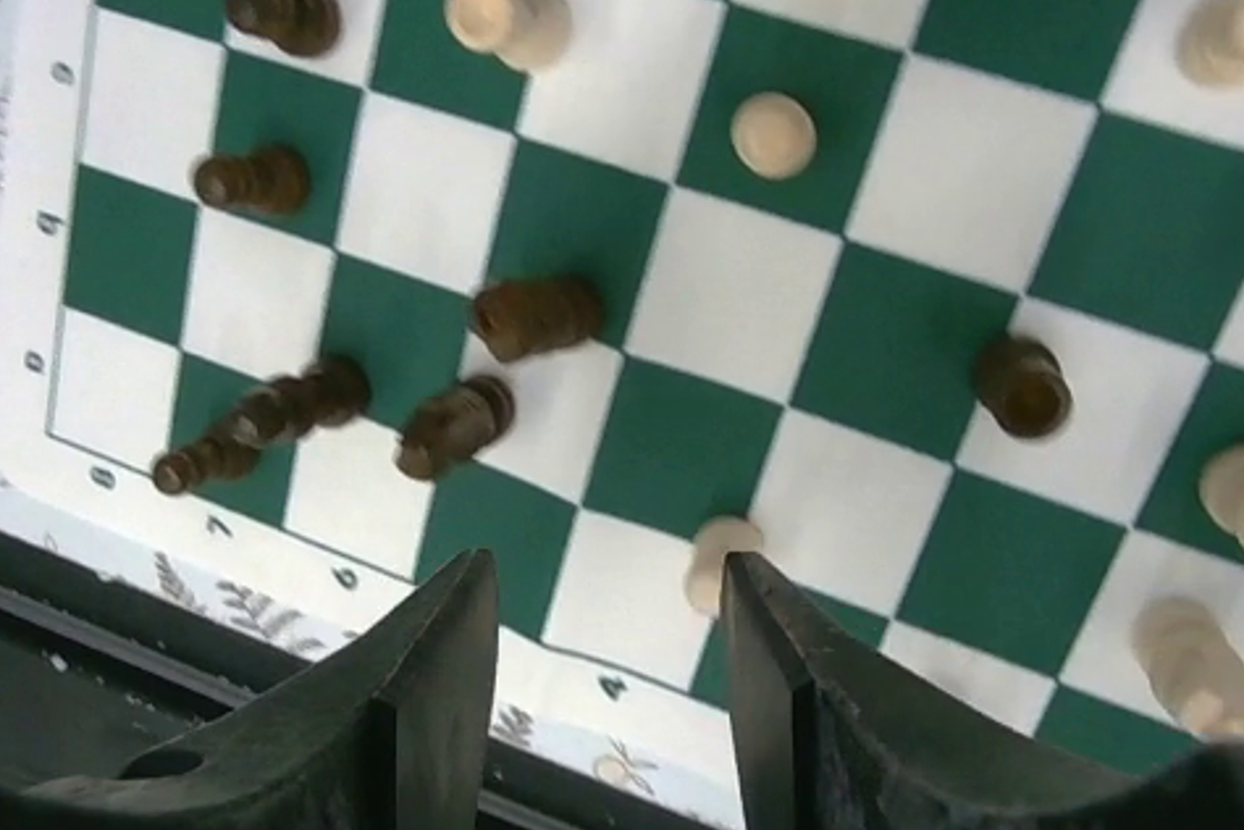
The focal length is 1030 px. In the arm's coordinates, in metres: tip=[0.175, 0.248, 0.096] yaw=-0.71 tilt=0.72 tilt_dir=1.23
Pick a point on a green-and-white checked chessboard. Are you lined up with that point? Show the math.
Green-and-white checked chessboard: pixel (1019, 169)
Where the gripper would land if lowered vertically: (722, 461)
Offset right in the picture: about 0.058 m
Offset up in the picture: about 0.062 m
Picture right, in the arm's axes = (cos(yaw), sin(yaw)) = (cos(-0.71), sin(-0.71)) = (0.758, -0.652)
Picture up, in the arm's axes = (-sin(yaw), cos(yaw)) = (0.652, 0.758)
Move = offset right * picture right + offset up * picture up = 0.058 * (0.758, -0.652) + 0.062 * (0.652, 0.758) = (0.084, 0.009) m
New position = tip + move = (0.175, 0.248) + (0.084, 0.009) = (0.259, 0.257) m
Distance to move = sqrt(0.084^2 + 0.009^2) = 0.084 m
Lined up (within 0.02 m)? 0.084 >= 0.02, so no
